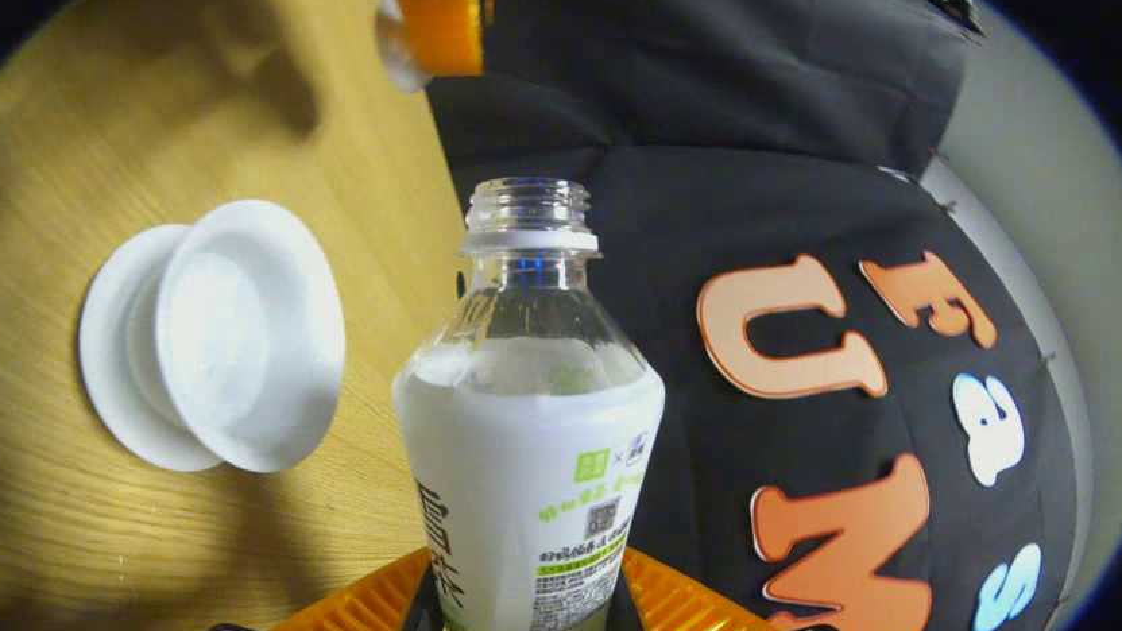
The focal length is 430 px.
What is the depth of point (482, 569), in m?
0.086
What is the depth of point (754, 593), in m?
0.416
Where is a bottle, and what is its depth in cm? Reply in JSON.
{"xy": [525, 444], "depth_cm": 7.3}
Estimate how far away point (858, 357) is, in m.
0.552
